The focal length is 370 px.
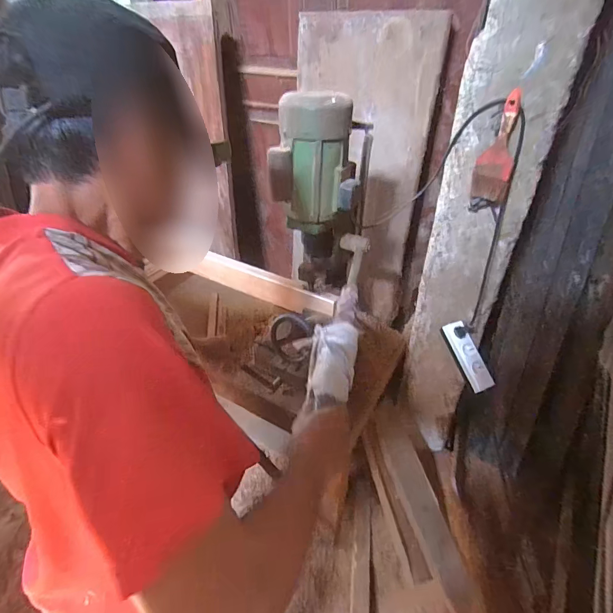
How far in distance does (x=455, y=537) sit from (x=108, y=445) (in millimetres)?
1384

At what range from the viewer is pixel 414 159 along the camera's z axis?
1031mm

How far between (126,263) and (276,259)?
1.33 metres

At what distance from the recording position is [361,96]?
3.431 feet

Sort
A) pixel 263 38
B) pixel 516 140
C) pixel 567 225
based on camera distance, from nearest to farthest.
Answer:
1. pixel 516 140
2. pixel 567 225
3. pixel 263 38

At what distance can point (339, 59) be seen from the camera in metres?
1.03

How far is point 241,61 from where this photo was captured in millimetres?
1263

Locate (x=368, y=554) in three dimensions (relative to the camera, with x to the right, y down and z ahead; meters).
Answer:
(0.199, 0.794, 1.196)

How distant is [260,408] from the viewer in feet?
3.38

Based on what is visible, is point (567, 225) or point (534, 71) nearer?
point (534, 71)

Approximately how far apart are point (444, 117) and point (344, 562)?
1368mm

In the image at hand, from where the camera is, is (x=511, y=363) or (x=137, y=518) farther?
(x=511, y=363)

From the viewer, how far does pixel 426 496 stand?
1210mm

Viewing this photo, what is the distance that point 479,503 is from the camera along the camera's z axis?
1.45m

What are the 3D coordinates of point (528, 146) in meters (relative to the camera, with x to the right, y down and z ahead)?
(0.447, -0.321, 0.752)

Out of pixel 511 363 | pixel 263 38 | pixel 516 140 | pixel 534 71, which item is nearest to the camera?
pixel 534 71

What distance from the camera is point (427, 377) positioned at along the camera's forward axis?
1.23 meters

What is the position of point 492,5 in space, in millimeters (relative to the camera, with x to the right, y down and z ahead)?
(331, -536, 665)

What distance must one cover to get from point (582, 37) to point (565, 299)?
70.9 cm

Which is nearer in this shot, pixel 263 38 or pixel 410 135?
pixel 410 135

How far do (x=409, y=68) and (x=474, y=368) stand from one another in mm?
788

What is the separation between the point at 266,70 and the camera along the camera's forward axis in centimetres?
123.8

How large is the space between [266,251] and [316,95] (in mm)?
1097
